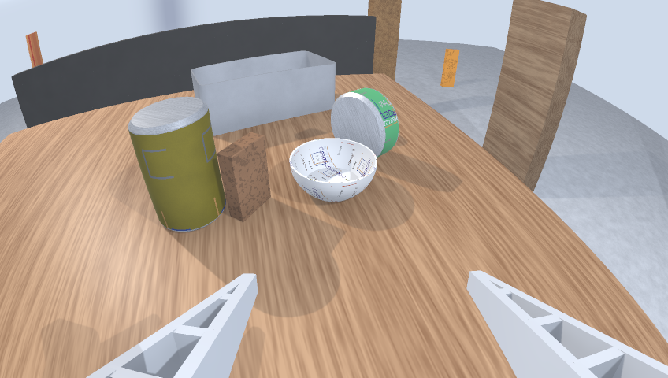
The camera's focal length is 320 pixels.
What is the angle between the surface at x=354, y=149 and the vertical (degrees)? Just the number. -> 11
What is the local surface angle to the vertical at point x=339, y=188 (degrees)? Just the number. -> 8
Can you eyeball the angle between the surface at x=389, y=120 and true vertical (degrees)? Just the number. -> 27
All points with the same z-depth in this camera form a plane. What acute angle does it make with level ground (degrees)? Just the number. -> 54
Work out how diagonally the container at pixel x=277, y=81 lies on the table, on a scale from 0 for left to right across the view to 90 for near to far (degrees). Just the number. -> 30
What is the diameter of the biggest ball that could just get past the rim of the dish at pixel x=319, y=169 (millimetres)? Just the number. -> 86
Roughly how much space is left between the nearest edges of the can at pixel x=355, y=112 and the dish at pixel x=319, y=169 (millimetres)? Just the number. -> 11
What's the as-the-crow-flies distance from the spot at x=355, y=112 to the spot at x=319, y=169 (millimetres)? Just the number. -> 77
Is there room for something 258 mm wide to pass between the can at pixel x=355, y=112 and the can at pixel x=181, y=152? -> Nope
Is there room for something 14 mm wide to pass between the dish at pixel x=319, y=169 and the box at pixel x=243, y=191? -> Yep
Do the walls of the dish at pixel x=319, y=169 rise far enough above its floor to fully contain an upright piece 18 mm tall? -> Yep
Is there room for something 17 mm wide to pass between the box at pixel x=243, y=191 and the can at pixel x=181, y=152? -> Nope
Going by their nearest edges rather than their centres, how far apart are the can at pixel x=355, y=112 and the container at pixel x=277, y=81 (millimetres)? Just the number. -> 105
